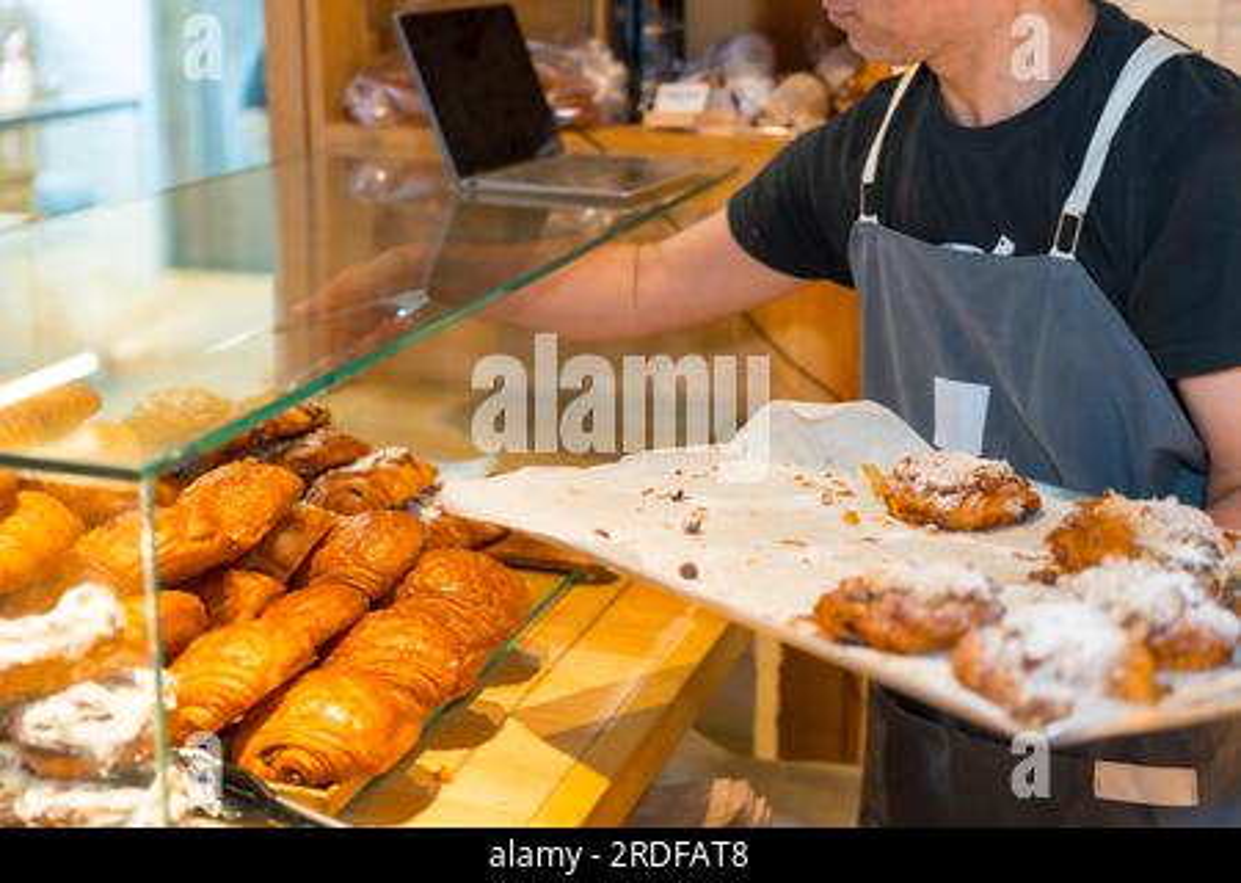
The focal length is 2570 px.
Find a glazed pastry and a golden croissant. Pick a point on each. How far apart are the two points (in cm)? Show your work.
Glazed pastry: at (194, 528), depth: about 156.6 cm
Golden croissant: at (235, 674), depth: about 151.9 cm
Difference in the image plane: about 9.1 cm
Depth difference = 156.6 - 151.9 = 4.7 cm
Straight-line distance = sqrt(difference in the image plane^2 + depth difference^2) = sqrt(9.1^2 + 4.7^2) = 10.2 cm
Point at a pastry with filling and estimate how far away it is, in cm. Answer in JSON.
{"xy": [1054, 660], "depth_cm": 136.7}
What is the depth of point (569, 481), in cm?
165.4
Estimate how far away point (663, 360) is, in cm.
223.2
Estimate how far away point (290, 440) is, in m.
1.758
